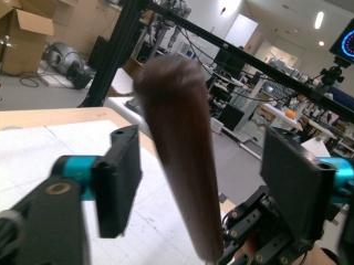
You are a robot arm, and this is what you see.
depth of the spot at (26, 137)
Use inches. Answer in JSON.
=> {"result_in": 17.5}
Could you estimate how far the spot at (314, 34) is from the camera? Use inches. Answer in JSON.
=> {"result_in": 189.2}
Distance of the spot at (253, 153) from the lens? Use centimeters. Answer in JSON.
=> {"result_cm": 346.9}
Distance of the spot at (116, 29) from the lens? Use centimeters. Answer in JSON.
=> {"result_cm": 132.7}
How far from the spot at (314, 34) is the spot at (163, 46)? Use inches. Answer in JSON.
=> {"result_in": 123.8}
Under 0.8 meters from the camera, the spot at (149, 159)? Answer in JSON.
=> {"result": true}
